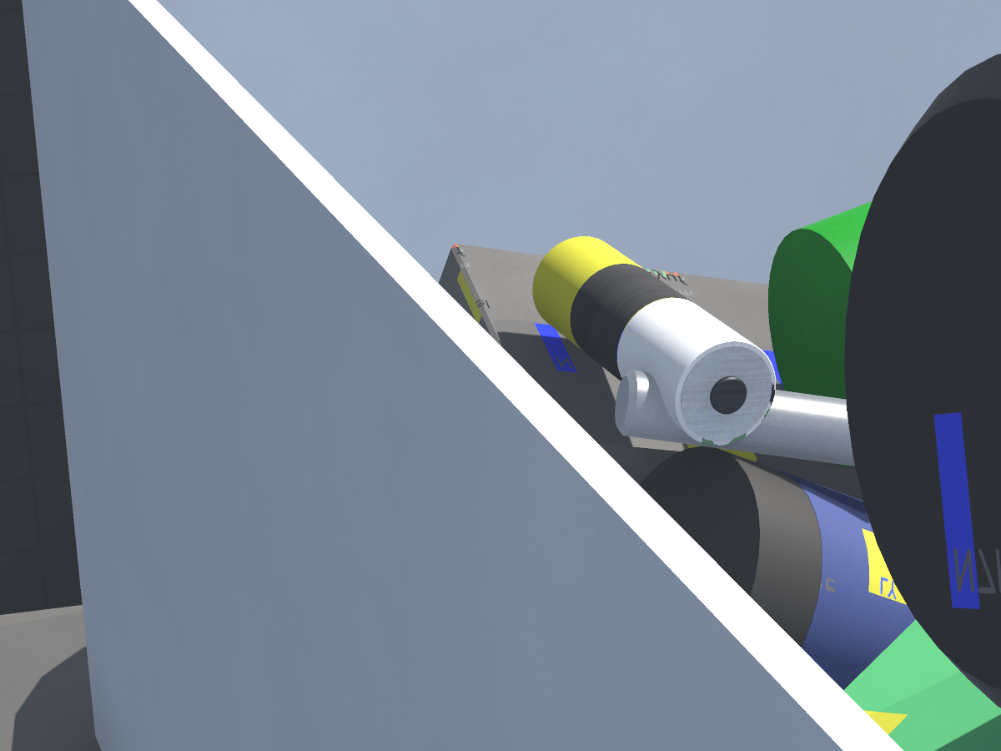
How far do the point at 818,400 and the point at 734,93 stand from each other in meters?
0.17

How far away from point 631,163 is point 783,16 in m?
0.05

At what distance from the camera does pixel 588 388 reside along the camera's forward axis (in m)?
0.50

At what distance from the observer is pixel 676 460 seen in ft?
1.54

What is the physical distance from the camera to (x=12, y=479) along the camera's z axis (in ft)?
3.37

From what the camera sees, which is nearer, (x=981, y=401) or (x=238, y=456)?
(x=981, y=401)

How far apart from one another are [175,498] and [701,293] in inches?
5.78

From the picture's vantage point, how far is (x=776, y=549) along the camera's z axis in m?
0.44

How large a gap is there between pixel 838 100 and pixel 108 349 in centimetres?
21.5

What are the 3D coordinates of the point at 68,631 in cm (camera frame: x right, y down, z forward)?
(-11.9, 7.1, 66.6)

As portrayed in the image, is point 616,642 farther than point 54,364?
No

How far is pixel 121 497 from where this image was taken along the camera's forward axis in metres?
0.52

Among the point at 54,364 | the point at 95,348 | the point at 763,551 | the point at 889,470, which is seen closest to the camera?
the point at 889,470

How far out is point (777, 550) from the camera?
0.44 metres

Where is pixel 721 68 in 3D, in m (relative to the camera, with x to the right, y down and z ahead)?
(0.055, -0.077, 0.604)

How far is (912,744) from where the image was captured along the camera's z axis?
380mm

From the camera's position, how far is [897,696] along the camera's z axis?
0.40 m
